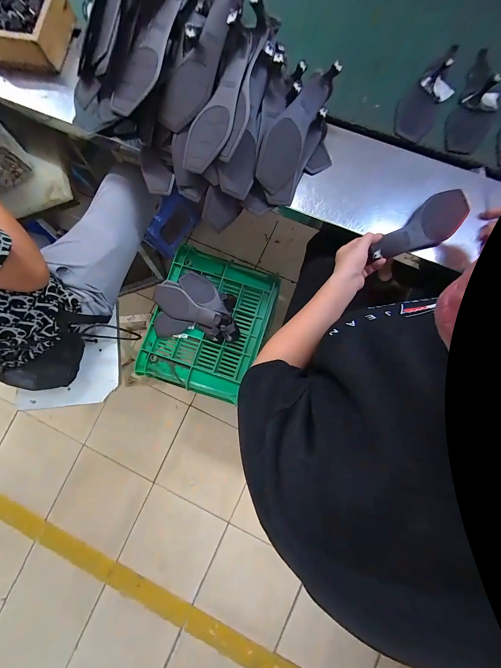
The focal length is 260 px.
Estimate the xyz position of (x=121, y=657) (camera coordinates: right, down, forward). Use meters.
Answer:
(-0.756, 1.898, 1.498)

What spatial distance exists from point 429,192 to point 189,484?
54.44 inches

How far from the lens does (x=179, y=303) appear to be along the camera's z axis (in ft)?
2.321

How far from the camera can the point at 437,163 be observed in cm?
48.5

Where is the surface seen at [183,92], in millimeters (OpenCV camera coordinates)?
(-121, -434, 459)

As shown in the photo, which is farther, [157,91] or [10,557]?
[10,557]

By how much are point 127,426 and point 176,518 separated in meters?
0.483

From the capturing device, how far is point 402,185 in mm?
499

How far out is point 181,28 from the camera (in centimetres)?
47.4

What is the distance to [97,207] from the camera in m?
0.604

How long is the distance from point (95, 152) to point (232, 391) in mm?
876

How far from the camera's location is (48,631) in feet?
4.163

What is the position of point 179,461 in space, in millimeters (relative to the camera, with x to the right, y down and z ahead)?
(-343, 618, 1237)

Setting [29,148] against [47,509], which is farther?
[47,509]

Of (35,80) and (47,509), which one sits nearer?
(35,80)

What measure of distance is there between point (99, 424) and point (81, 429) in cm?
8.6

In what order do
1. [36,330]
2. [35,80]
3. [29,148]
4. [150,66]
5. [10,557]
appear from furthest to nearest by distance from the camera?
[10,557]
[29,148]
[35,80]
[36,330]
[150,66]

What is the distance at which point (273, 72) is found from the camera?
17.25 inches

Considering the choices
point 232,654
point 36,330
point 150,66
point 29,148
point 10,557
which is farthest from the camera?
point 10,557

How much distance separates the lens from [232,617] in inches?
42.87

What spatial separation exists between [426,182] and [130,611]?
2620 millimetres

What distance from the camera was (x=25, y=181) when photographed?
0.684 m

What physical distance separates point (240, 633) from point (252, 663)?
0.103m
